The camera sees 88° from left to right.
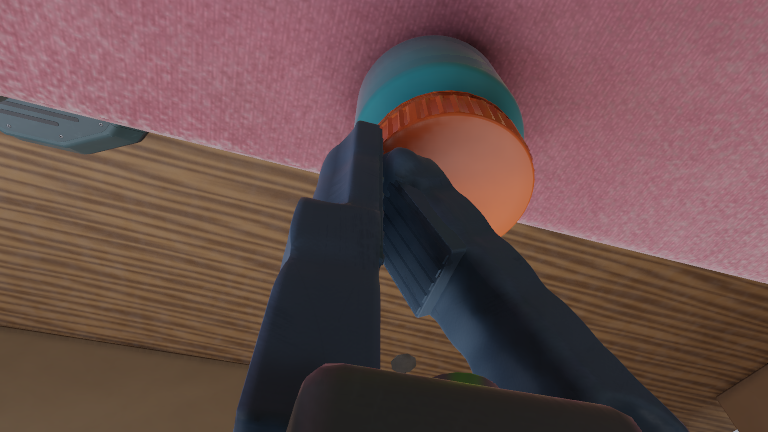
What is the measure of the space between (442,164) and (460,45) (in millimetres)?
78

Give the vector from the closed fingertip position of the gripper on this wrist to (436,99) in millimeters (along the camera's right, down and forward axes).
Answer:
(25, -26, 7)

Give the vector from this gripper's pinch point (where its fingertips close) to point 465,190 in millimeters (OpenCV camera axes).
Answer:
(38, 9, 14)

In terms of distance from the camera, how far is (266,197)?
120.2 cm

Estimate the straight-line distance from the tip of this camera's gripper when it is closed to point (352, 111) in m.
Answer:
0.101

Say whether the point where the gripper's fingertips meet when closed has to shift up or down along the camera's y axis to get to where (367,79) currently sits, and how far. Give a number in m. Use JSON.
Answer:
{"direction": "up", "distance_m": 0.052}

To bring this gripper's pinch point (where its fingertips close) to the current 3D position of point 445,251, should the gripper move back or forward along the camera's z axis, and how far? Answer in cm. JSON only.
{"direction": "back", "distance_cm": 4.8}

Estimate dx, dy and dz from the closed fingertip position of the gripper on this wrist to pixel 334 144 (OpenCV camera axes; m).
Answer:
(-0.027, -0.026, 0.103)

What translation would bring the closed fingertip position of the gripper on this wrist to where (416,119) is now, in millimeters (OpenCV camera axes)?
(16, -16, -3)

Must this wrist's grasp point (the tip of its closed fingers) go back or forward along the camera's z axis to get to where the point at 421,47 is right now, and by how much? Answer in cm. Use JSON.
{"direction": "forward", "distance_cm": 4.2}

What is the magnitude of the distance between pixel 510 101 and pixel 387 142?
6.5cm

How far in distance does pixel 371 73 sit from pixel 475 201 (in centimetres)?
9.0

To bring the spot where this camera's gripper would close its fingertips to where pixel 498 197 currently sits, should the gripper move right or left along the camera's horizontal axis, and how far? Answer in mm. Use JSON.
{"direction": "right", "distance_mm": 52}

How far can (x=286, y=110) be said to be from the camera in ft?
0.783

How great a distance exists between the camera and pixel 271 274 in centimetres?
140.3

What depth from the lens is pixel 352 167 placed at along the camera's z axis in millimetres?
112

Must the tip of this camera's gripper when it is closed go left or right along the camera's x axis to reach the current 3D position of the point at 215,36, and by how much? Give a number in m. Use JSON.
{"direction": "left", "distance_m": 0.086}

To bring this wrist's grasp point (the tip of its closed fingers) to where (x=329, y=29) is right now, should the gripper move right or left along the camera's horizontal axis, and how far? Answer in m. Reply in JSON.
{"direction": "left", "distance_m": 0.025}

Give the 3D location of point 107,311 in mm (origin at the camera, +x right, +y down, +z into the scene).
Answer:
(-1058, 365, 1524)

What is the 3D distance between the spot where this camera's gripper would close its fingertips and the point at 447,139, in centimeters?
2.9
